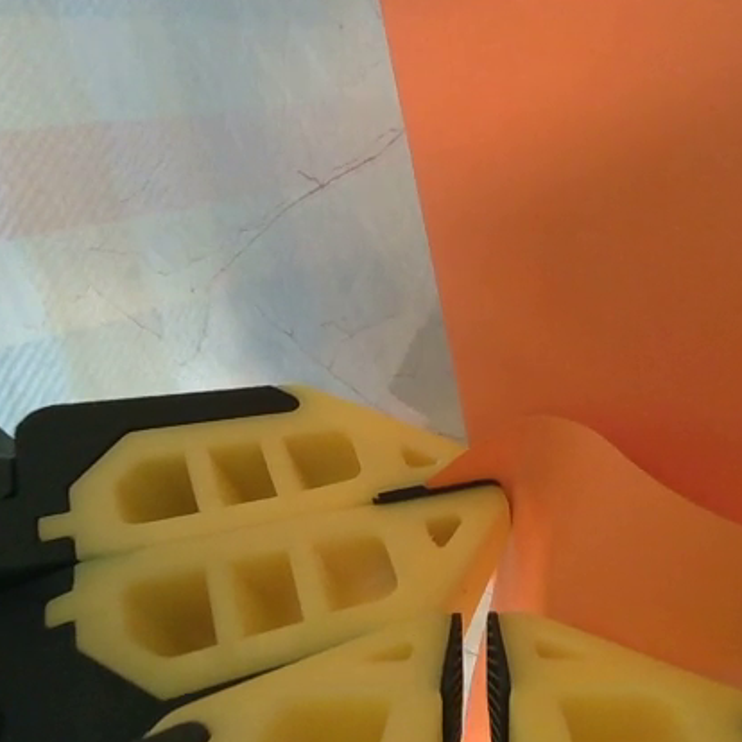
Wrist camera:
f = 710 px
> In this wrist-cam shot, is the orange paper located at (723,219) on the left or the right side of the fingers?
right
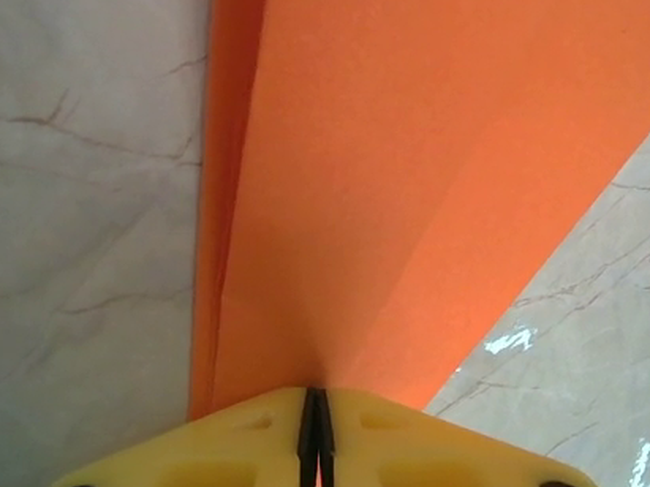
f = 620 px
> In this wrist-cam shot, is the paper located at (446,87) on the left or the right side of the fingers?
right
